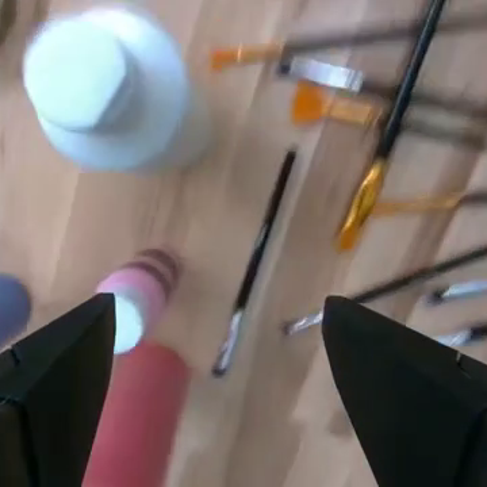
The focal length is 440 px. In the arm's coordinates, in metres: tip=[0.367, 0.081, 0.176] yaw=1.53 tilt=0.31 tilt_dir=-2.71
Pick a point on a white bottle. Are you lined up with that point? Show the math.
White bottle: pixel (117, 81)
Where the gripper would land: (237, 257)
Error right in the image ≈ -0.025 m
Error up in the image ≈ 0.060 m
Image right, in the arm's axes = (cos(yaw), sin(yaw)) = (cos(1.53), sin(1.53)) = (0.041, 0.999)
Image up, in the arm's axes = (-sin(yaw), cos(yaw)) = (-0.999, 0.041)
Move = error right · image right + error up · image up = -0.025 · (0.041, 0.999) + 0.060 · (-0.999, 0.041) = (-0.061, -0.023) m
Goal = tip + move = (0.367, 0.081) + (-0.061, -0.023) = (0.306, 0.058) m
Distance to move = √((-0.061)² + (-0.023)²) = 0.065 m
Lined up (within 0.02 m)? 0.065 ≥ 0.02, so no
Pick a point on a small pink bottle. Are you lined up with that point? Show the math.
Small pink bottle: pixel (144, 282)
Where the gripper would land: (237, 257)
Error right in the image ≈ -0.042 m
Error up in the image ≈ -0.005 m
Image right, in the arm's axes = (cos(yaw), sin(yaw)) = (cos(1.53), sin(1.53)) = (0.041, 0.999)
Image up, in the arm's axes = (-sin(yaw), cos(yaw)) = (-0.999, 0.041)
Move = error right · image right + error up · image up = -0.042 · (0.041, 0.999) + (-0.005) · (-0.999, 0.041) = (0.003, -0.042) m
Goal = tip + move = (0.367, 0.081) + (0.003, -0.042) = (0.370, 0.039) m
Distance to move = √(0.003² + (-0.042)²) = 0.042 m
Lined up (within 0.02 m)? 0.042 ≥ 0.02, so no
